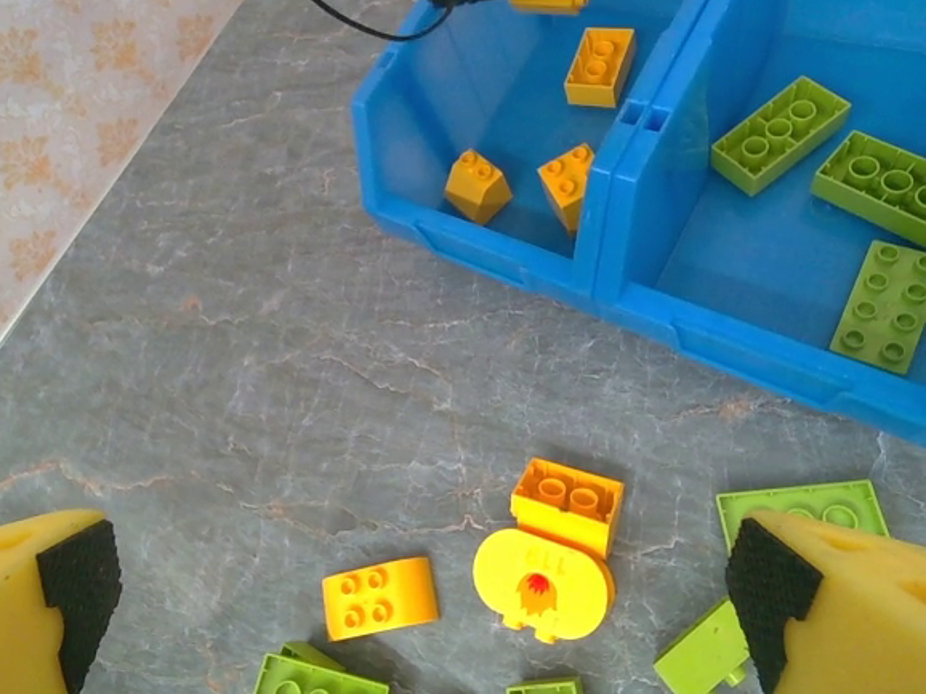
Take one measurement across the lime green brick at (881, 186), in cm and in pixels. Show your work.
Real size ≈ 3.8 cm
Edges: (866, 219), (899, 149)
Apparent size = √((899 - 866)² + (219 - 149)²) = 77 px
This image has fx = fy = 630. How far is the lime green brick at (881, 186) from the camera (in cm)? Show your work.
Distance from the camera = focal length · real size / apparent size = 630 · 3.8 / 77 = 31.1 cm
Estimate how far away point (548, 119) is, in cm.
42.4
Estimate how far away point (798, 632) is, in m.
0.078
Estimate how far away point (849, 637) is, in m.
0.069
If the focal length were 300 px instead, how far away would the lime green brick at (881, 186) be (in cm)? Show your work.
Distance from the camera = focal length · real size / apparent size = 300 · 3.8 / 77 = 14.8 cm
